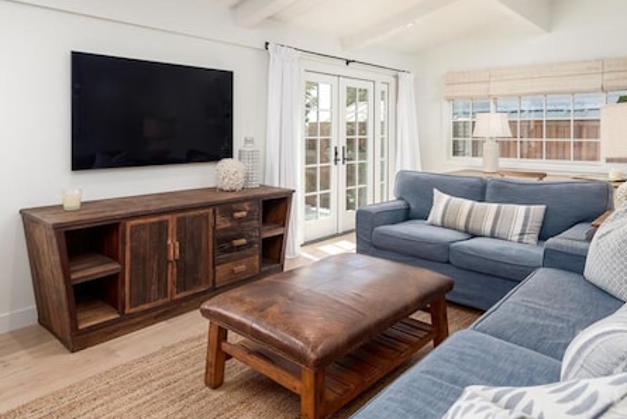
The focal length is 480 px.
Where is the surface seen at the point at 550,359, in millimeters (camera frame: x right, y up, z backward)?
(795, -505, -1710)

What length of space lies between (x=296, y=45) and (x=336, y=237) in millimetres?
2181

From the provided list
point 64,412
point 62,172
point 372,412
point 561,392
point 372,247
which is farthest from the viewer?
point 372,247

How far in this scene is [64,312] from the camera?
101 inches

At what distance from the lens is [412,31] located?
561 cm

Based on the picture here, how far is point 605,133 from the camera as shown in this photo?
8.67ft

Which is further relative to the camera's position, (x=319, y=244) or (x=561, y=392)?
(x=319, y=244)

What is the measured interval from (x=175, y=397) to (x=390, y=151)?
480 centimetres

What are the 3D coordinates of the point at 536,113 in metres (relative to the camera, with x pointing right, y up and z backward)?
(2.63, 1.14, -5.95)

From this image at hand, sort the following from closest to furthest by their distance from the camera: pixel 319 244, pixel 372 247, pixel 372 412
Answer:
pixel 372 412
pixel 372 247
pixel 319 244

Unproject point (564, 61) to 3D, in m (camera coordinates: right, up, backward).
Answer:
(2.77, 1.65, -5.57)

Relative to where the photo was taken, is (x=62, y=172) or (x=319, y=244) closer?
(x=62, y=172)

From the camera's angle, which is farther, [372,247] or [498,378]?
[372,247]

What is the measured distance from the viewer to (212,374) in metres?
2.25

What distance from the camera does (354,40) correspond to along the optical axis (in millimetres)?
5141

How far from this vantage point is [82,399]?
2.14 meters

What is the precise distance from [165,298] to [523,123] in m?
4.86

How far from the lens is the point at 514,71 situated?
5.82 meters

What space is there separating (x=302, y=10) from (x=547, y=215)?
2.60 metres

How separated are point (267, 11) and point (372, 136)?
8.56 feet

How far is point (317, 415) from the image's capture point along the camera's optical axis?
5.95ft

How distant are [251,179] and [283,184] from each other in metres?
0.51

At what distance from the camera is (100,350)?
8.62 ft
